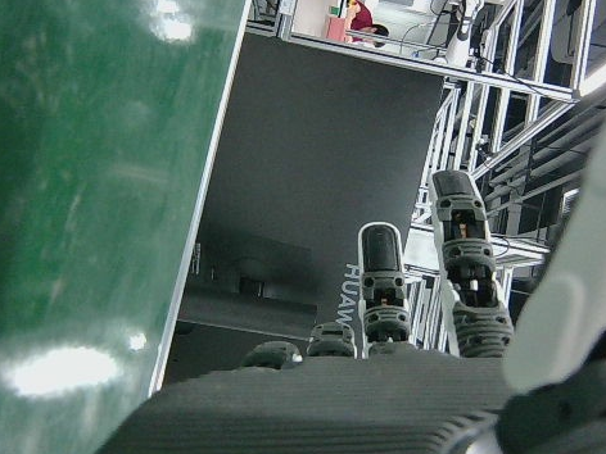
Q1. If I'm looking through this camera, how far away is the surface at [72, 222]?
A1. approximately 13.2 cm

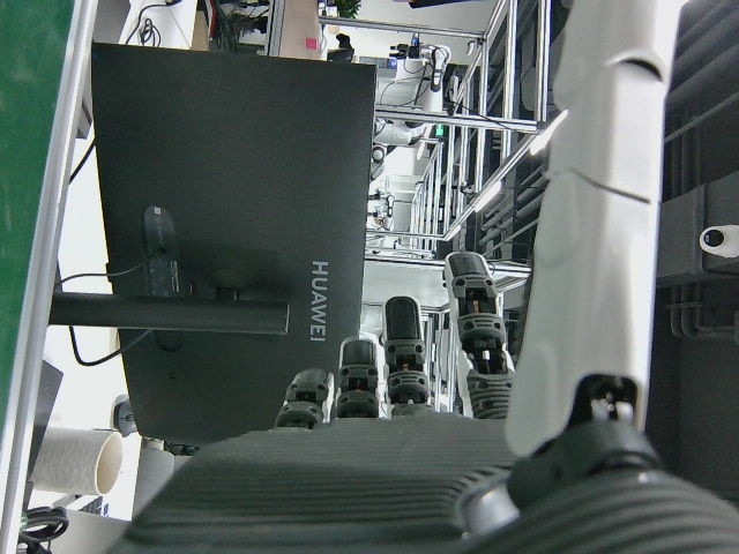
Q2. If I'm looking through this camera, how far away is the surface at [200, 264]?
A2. approximately 64.4 cm

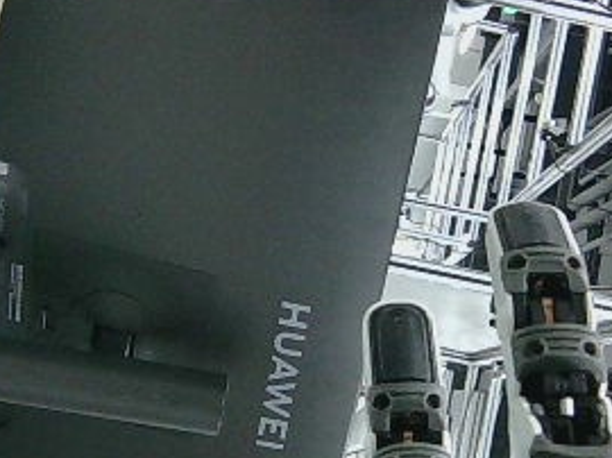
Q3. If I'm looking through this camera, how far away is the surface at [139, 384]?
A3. approximately 60.3 cm

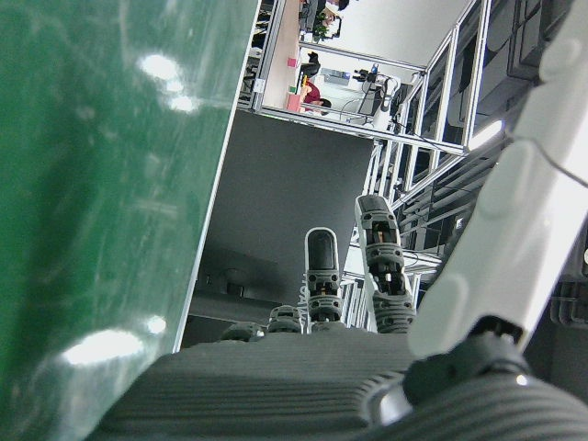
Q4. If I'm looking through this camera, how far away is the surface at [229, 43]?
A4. approximately 21.8 cm

